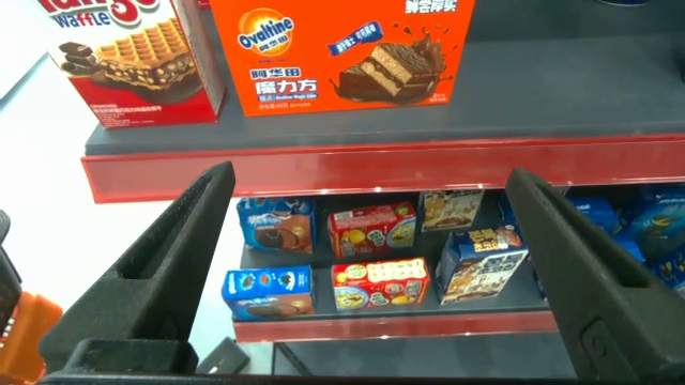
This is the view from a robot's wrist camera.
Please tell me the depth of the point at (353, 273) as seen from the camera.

It's roughly 54.7 centimetres from the lens.

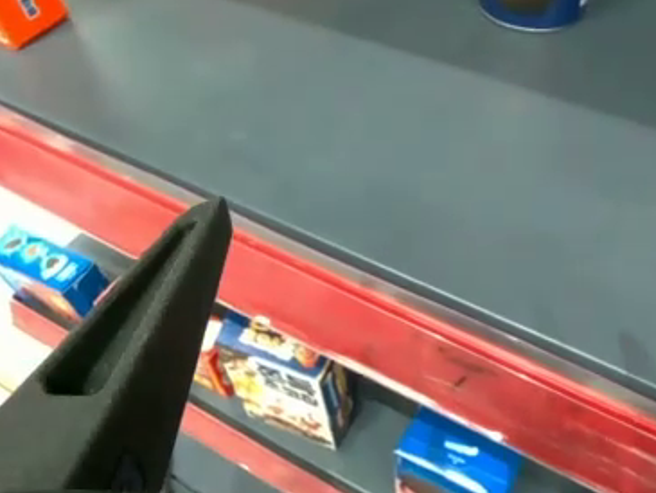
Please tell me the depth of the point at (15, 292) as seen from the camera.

It's roughly 76.3 centimetres from the lens.

